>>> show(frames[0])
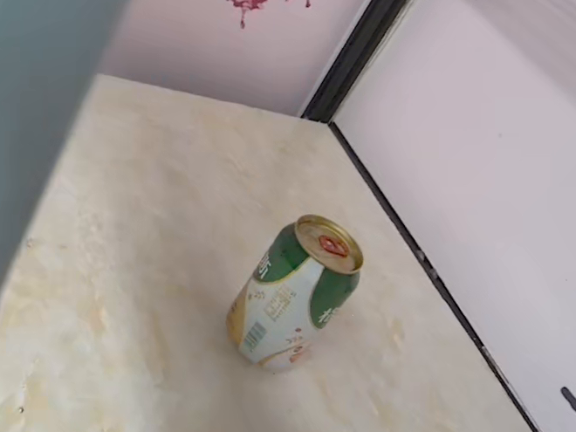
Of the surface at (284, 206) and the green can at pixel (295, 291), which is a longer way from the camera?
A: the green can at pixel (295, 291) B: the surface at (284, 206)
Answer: B
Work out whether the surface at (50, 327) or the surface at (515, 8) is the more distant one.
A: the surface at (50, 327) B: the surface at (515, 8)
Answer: B
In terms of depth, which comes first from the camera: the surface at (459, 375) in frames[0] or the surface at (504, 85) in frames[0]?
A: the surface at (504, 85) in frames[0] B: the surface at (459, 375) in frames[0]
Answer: B
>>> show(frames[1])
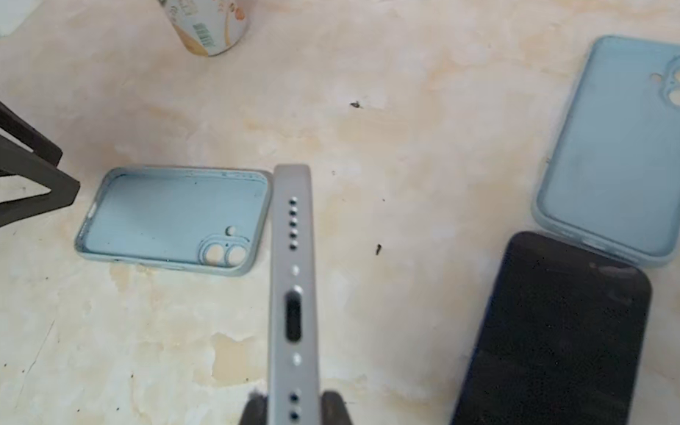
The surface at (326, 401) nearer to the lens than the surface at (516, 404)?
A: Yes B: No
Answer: A
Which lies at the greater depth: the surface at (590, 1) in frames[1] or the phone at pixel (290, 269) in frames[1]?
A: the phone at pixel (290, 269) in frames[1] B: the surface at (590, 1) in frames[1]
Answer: B
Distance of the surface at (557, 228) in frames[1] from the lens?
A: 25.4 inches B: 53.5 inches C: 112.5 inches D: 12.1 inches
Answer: D
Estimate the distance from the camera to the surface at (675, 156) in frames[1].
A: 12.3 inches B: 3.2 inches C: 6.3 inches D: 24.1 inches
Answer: A
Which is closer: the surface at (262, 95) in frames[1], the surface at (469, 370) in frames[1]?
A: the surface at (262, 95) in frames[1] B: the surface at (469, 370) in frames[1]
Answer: B
